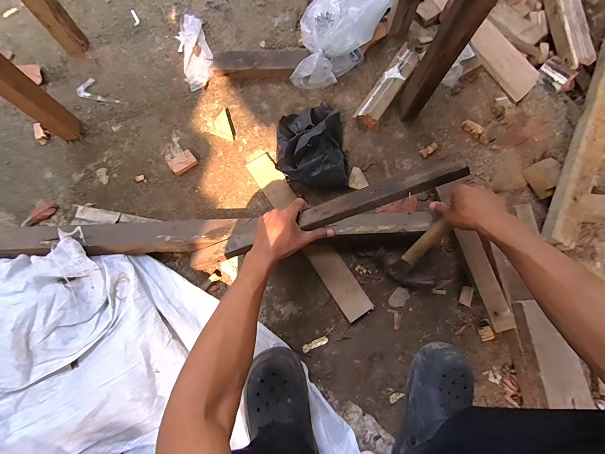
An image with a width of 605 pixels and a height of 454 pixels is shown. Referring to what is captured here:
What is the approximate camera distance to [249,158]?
70.2 cm

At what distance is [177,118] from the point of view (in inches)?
28.83

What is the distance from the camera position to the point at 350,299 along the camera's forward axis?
0.617 m

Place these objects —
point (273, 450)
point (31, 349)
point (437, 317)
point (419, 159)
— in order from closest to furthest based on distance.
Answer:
point (273, 450) → point (31, 349) → point (437, 317) → point (419, 159)

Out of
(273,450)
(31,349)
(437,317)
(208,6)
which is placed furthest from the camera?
(208,6)

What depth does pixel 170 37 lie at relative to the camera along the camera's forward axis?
79.5 centimetres

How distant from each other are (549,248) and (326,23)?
65.6 cm

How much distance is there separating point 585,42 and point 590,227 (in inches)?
18.64

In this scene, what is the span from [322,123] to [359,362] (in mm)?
503

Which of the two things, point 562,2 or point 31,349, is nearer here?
point 31,349

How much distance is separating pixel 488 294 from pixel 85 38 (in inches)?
47.24

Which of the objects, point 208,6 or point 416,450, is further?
point 208,6

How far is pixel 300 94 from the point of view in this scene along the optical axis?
0.758m

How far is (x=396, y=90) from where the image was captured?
717 mm

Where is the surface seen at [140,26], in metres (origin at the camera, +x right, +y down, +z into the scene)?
(-0.461, -0.570, 0.806)

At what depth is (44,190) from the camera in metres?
0.677

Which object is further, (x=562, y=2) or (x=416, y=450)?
(x=562, y=2)

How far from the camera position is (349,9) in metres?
0.660

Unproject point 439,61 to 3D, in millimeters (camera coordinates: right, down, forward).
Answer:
(273, -332, 567)

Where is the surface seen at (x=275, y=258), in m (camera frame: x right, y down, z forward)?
(-0.045, 0.051, 0.462)

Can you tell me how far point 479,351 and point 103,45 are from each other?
1234 millimetres

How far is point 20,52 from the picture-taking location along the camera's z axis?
30.91 inches

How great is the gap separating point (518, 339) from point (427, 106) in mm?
589
